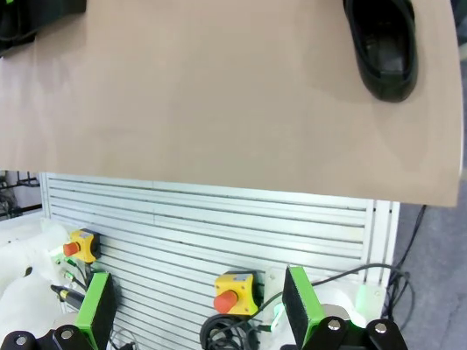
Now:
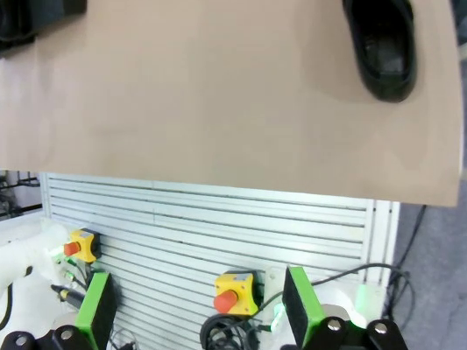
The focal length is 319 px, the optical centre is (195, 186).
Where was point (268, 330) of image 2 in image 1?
[268, 330]
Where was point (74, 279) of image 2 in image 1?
[73, 279]
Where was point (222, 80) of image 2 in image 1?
[222, 80]
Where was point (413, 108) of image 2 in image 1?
[413, 108]
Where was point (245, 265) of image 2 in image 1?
[245, 265]
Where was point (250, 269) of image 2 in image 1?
[249, 270]
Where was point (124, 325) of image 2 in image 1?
[124, 325]
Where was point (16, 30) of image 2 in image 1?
[15, 29]
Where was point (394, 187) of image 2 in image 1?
[393, 187]
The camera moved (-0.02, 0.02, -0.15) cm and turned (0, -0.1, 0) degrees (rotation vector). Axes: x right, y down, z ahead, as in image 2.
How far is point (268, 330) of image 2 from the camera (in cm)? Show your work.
Match in image 1: (268, 330)
Lens distortion: too large to triangulate
Depth by eye ≈ 62.3 cm
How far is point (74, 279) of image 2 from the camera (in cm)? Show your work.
Match in image 1: (73, 279)
Lens distortion: too large to triangulate
Depth by eye ≈ 92.8 cm
